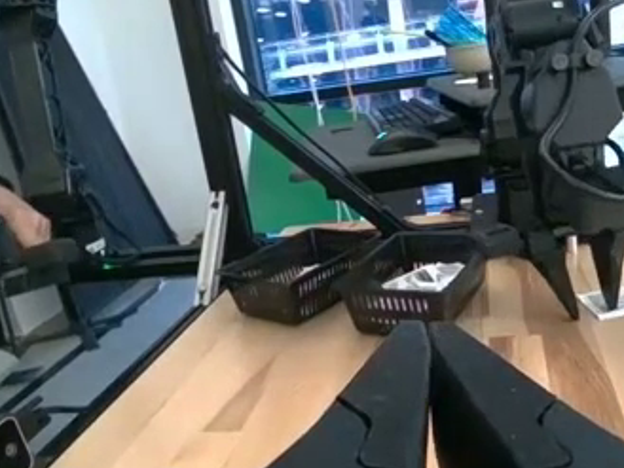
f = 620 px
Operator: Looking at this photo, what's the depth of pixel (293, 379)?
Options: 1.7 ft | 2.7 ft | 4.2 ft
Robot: 1.7 ft
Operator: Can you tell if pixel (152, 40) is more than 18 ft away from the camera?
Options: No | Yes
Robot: No
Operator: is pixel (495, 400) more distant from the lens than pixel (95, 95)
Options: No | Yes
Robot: No
